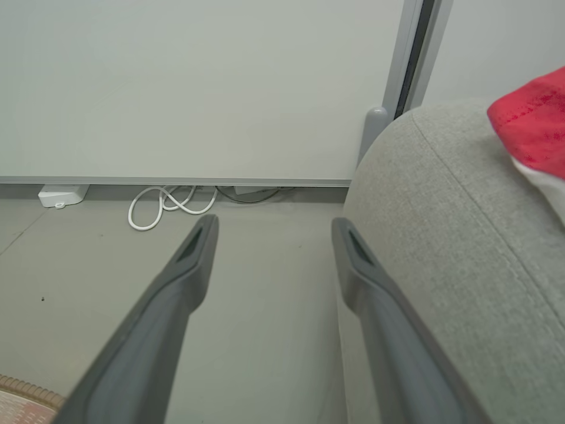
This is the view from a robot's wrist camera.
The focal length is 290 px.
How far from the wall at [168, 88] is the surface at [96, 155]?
233 mm

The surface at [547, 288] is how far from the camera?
111 mm

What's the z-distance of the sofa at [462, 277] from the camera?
140 mm

